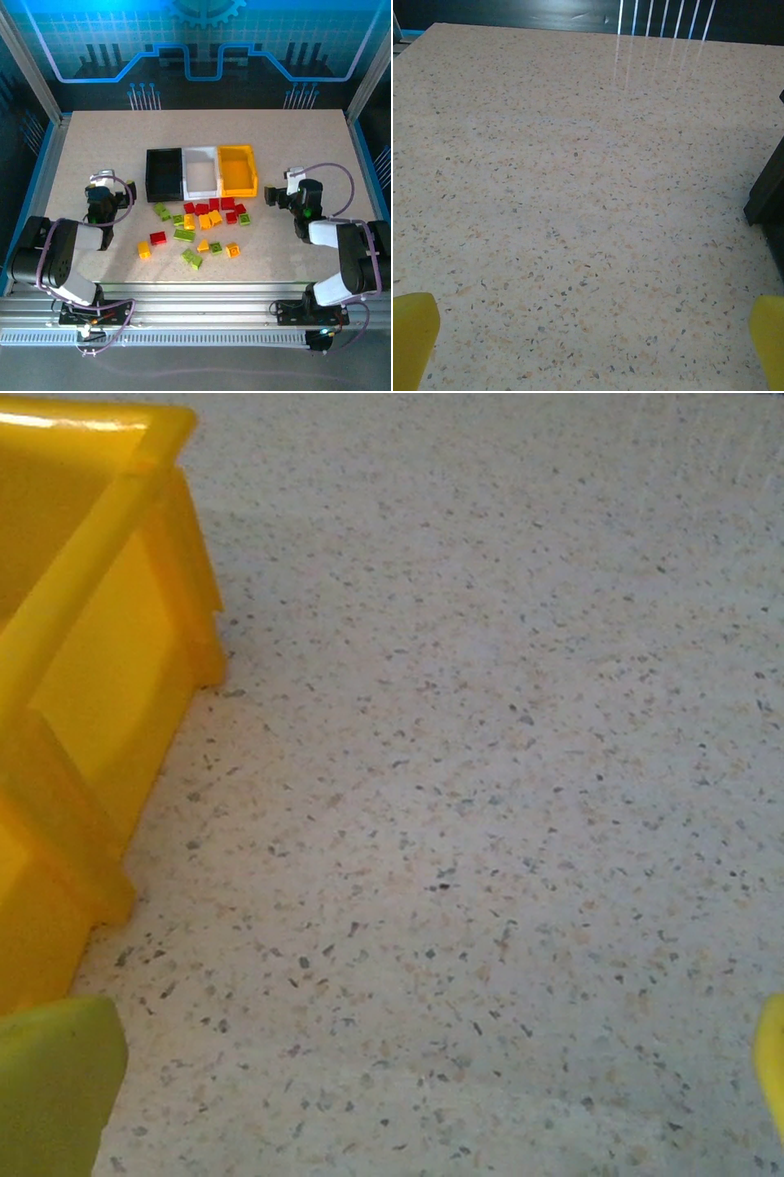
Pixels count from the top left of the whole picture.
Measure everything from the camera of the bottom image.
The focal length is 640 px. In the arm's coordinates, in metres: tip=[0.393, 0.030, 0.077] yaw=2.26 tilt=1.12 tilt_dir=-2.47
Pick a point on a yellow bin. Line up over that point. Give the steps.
Yellow bin: at (49, 688)
Spot straight below the gripper: (426, 1120)
Offset right in the image ≈ -0.086 m
Offset up in the image ≈ 0.077 m
Image right, in the arm's axes = (cos(yaw), sin(yaw)) = (cos(2.26), sin(2.26)) = (-0.636, 0.772)
Image up, in the arm's axes = (-sin(yaw), cos(yaw)) = (-0.772, -0.636)
Move = offset right · image right + offset up · image up = -0.086 · (-0.636, 0.772) + 0.077 · (-0.772, -0.636) = (-0.005, -0.115) m
Goal = tip + move = (0.393, 0.030) + (-0.005, -0.115) = (0.388, -0.085) m
Distance to move = √((-0.005)² + (-0.115)²) = 0.115 m
Lined up already (within 0.02 m)? 0.115 ≥ 0.02, so no
